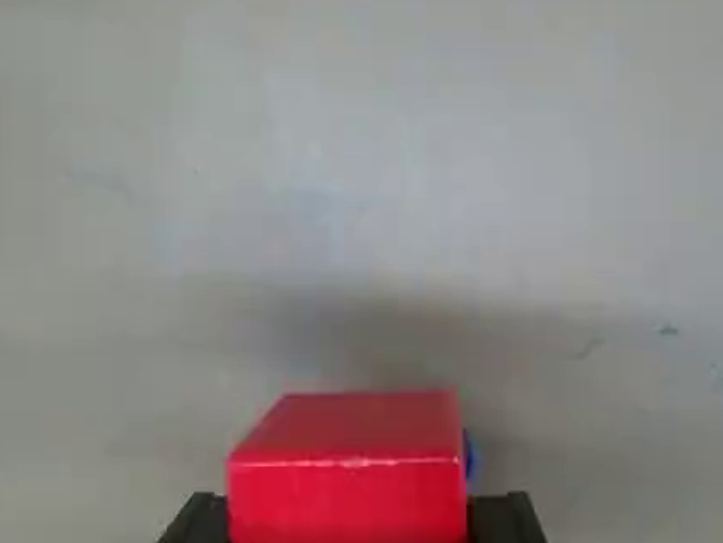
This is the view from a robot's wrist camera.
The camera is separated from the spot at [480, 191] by 25.9 centimetres.
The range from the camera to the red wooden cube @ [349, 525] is 12.5 centimetres.
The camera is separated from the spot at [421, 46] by 25.9 centimetres.
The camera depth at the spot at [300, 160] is 26.5 centimetres.
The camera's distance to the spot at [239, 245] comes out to 26.9 centimetres.
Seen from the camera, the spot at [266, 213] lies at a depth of 26.7 centimetres.
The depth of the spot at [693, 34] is 24.9 centimetres.
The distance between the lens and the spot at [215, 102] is 26.7 centimetres.
